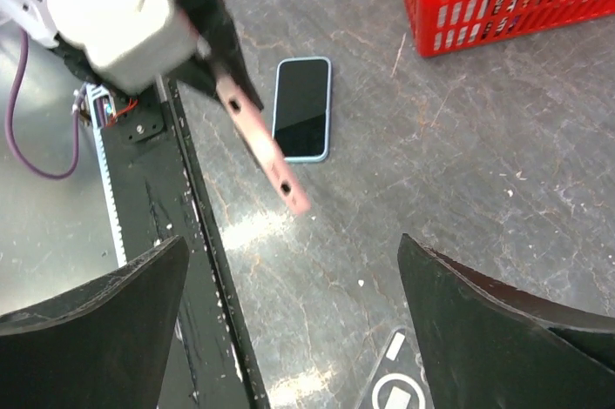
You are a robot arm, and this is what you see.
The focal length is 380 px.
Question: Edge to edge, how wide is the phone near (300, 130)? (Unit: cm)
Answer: Close to 7.5 cm.

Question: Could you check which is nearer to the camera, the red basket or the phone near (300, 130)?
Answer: The red basket is in front.

